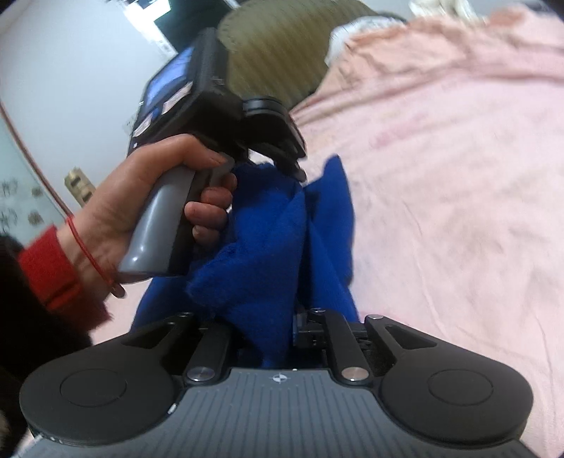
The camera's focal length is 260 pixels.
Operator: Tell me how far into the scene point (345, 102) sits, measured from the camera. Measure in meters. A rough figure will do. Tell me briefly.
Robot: Somewhere near 0.43 m.
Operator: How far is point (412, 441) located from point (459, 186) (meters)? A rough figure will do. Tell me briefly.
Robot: Approximately 0.14 m.
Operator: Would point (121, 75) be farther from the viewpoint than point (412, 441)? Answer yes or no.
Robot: yes
